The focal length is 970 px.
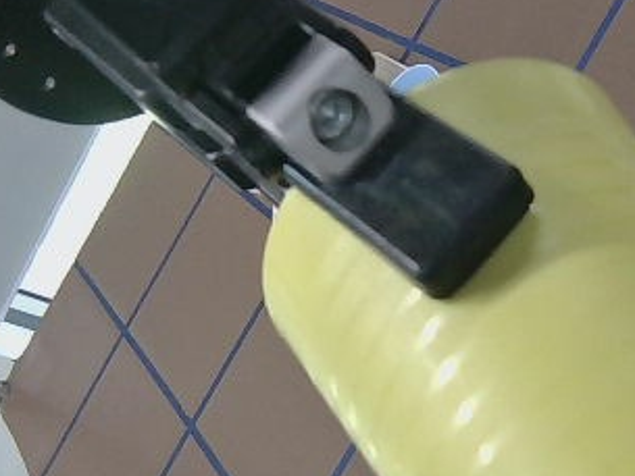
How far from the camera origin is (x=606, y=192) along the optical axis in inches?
6.49

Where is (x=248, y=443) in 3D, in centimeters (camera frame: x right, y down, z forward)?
(-6.9, 20.9, 98.8)

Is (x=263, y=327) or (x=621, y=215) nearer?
(x=621, y=215)

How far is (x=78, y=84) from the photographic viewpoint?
22.4cm

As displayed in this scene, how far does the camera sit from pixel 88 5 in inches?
6.16

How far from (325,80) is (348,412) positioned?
68 mm

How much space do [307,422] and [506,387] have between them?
790 millimetres

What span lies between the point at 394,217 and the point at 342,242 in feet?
0.09

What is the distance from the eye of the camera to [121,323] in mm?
1286

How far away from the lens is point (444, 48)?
0.97 m

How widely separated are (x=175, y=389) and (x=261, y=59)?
39.74 inches

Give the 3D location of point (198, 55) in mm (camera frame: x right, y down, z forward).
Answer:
(-18, -28, 153)

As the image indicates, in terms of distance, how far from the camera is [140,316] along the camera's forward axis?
49.43 inches

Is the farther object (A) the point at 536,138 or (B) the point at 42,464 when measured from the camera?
(B) the point at 42,464

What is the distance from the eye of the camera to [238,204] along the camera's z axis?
3.829 ft

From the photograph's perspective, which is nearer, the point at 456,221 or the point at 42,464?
the point at 456,221

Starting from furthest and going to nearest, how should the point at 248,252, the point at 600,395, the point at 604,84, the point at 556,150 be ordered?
the point at 248,252
the point at 604,84
the point at 556,150
the point at 600,395

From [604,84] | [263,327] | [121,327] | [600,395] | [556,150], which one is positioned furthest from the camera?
[121,327]

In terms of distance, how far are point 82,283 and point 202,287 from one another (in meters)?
0.32

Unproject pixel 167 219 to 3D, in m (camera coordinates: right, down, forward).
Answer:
(-0.191, -0.023, 1.288)

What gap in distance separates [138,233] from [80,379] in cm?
20.6

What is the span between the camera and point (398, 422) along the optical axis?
0.17 metres

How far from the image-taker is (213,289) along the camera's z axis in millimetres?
1141
